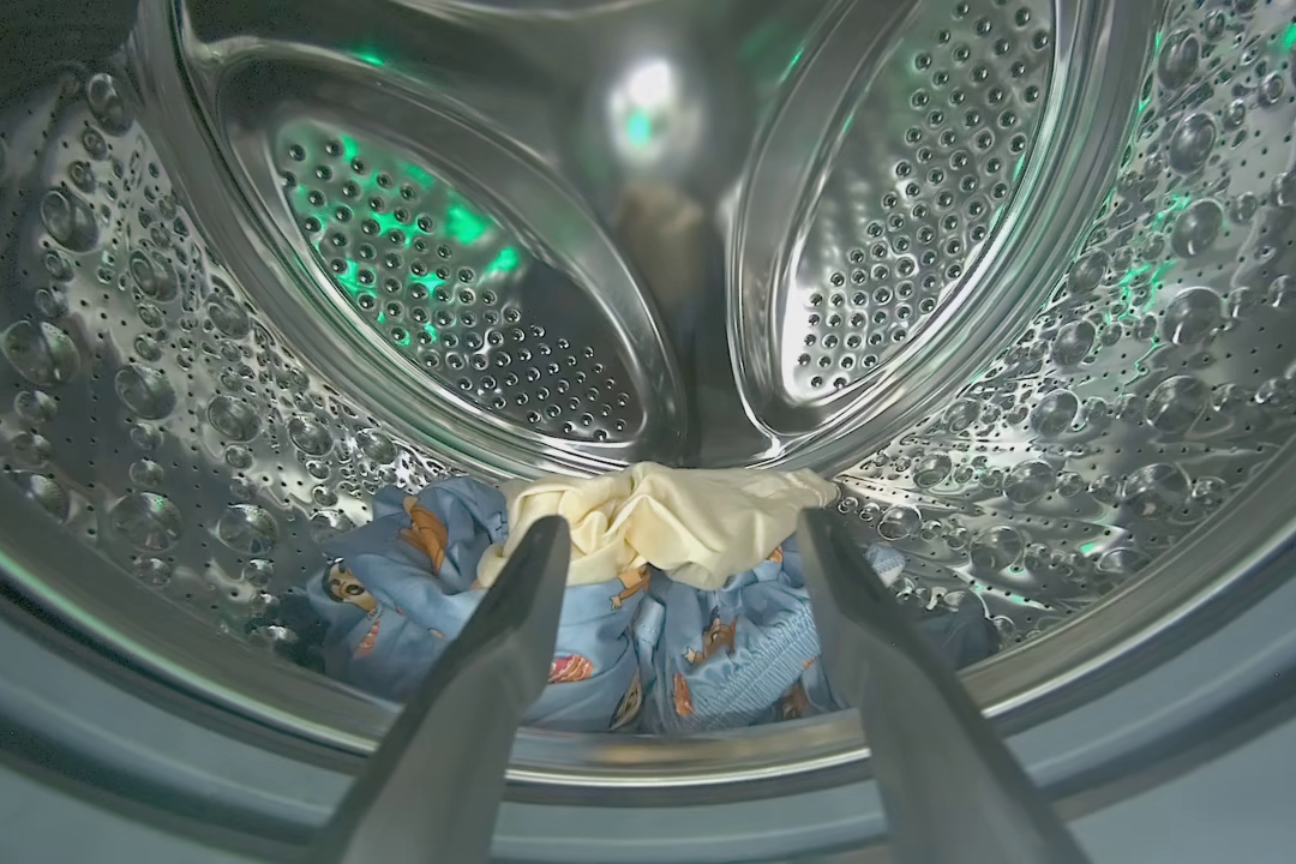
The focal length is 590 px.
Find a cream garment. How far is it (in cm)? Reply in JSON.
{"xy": [671, 521], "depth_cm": 22.7}
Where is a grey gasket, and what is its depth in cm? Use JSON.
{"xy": [1223, 733], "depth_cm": 12.0}
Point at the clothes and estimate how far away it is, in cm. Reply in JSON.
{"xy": [623, 653], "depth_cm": 22.4}
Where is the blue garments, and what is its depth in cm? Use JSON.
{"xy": [407, 601], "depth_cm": 21.2}
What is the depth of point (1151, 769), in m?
0.126
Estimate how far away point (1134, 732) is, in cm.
13.4
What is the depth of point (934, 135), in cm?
31.7
